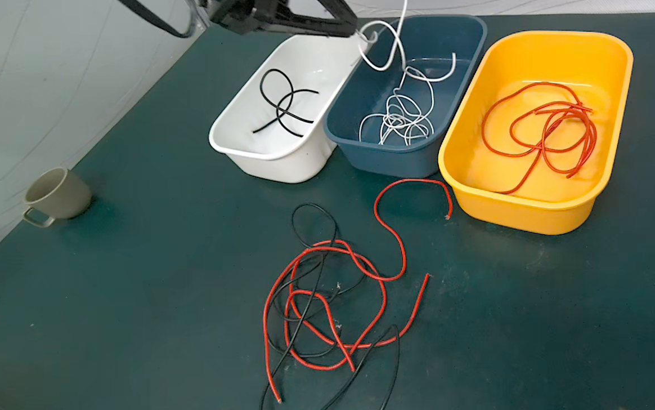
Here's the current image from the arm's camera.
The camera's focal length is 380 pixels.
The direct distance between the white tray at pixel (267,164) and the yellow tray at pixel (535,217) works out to 32.9 centimeters.
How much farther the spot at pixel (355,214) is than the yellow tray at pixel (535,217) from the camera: 14.8 centimeters.
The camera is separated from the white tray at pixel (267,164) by 50.9 centimeters.
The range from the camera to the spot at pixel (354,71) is 52.0 centimeters.
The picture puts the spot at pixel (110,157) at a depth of 77.4 centimeters.
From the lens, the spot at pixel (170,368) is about 45.1 centimeters away.
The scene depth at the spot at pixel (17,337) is 58.5 centimeters.
